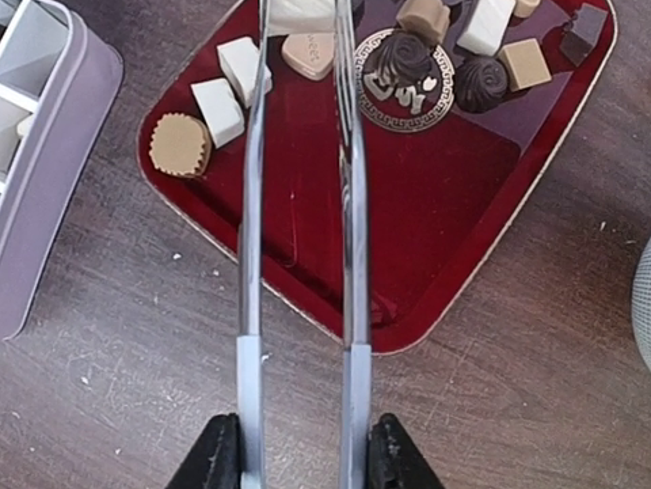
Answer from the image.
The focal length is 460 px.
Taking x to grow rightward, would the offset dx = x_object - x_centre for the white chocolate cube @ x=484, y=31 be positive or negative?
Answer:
positive
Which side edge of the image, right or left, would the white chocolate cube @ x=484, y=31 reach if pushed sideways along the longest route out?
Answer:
left
